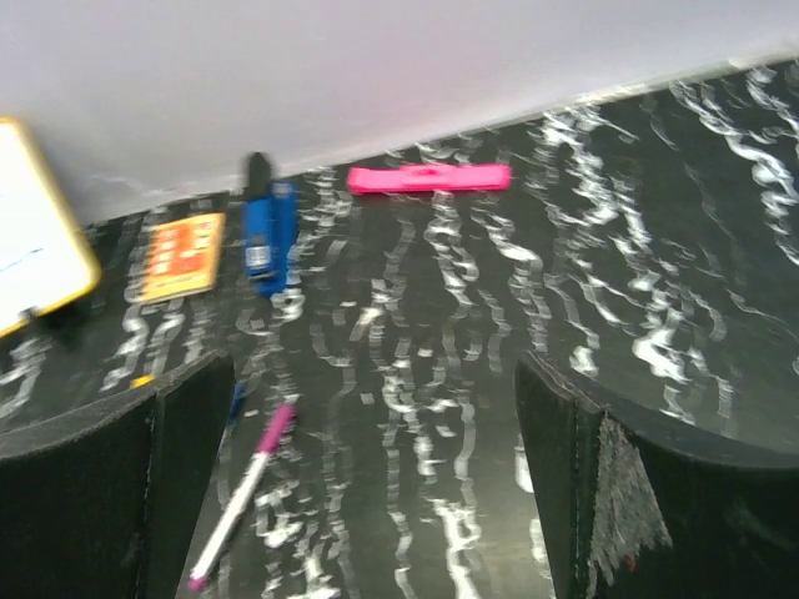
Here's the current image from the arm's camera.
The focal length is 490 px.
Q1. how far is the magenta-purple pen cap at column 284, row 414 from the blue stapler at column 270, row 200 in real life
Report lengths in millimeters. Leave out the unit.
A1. 212

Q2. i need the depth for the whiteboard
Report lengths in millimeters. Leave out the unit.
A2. 511

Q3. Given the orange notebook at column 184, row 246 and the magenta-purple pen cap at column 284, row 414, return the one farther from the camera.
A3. orange notebook

